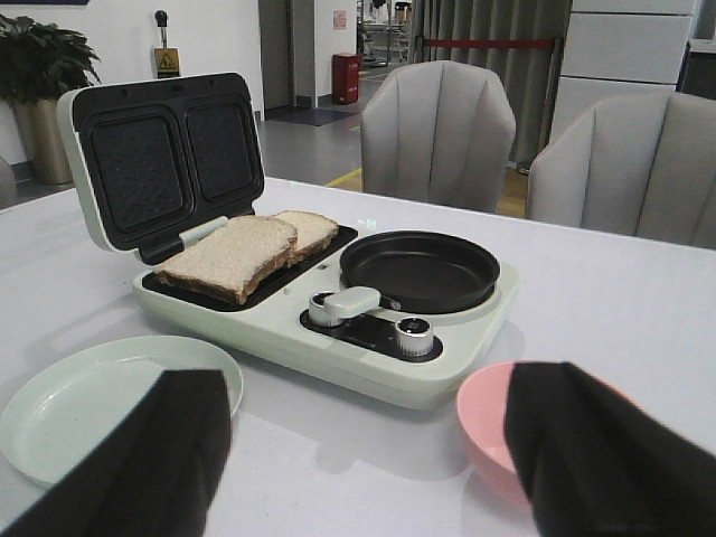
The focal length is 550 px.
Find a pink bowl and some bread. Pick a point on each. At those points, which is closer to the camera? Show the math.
Pink bowl: at (483, 391), depth: about 42.9 cm
Bread: at (225, 267), depth: about 54.5 cm
Compare the depths: 42.9 < 54.5
Answer: pink bowl
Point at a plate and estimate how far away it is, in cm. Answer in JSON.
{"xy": [63, 413], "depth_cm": 46.0}
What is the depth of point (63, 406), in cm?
46.7
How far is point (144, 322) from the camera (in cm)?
60.2
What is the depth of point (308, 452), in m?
0.43
